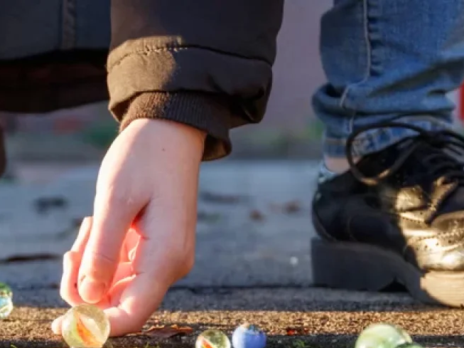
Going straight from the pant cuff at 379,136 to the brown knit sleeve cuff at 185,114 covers 19.1 cm.
